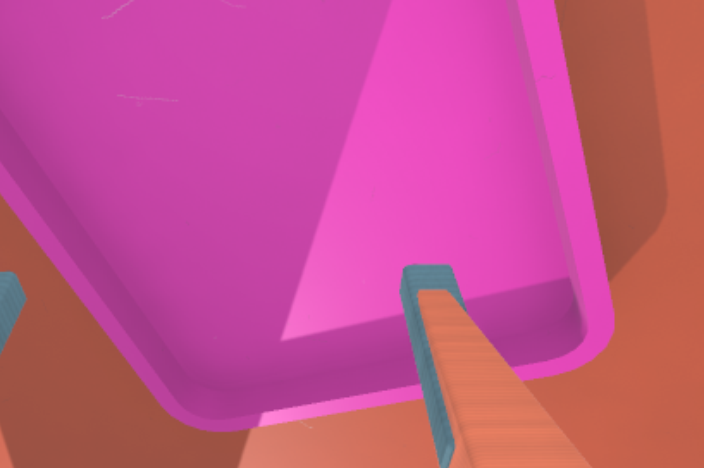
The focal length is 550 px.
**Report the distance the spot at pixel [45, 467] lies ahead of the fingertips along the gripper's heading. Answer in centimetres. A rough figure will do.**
5

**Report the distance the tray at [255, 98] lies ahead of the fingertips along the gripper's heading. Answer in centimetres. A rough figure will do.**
5

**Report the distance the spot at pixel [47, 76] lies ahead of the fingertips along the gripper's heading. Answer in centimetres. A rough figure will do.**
6

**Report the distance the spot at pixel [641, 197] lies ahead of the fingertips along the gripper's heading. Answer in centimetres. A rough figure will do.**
4

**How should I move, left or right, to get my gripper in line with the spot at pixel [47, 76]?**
left

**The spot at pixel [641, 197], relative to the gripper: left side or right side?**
right

